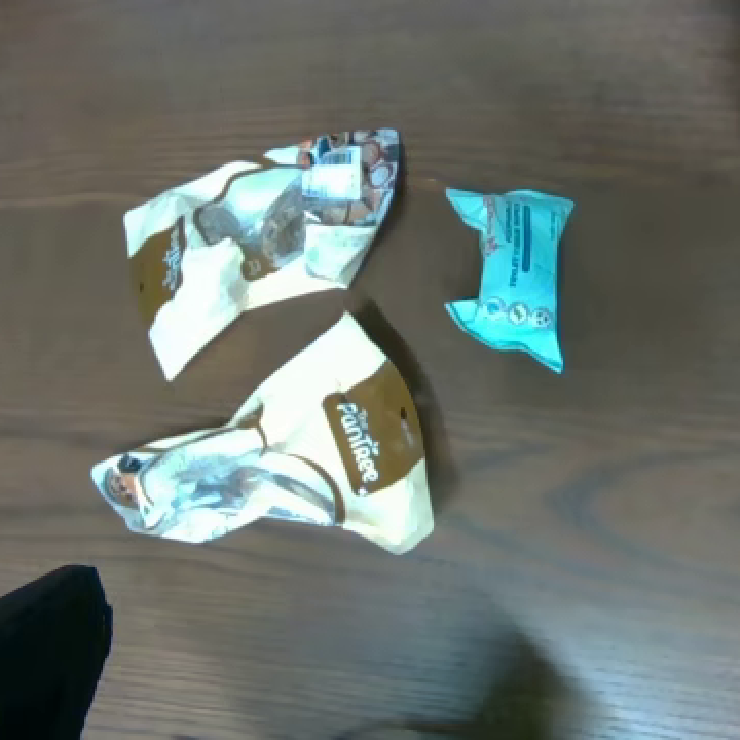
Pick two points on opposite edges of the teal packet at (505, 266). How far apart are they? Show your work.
True size ≈ 10.5 cm
Edge pixels: (500, 350), (510, 192)
Apparent size = √((510 - 500)² + (350 - 192)²) = 158 px
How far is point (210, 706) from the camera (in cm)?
42.6
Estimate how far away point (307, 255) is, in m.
0.44
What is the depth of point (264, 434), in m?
0.43
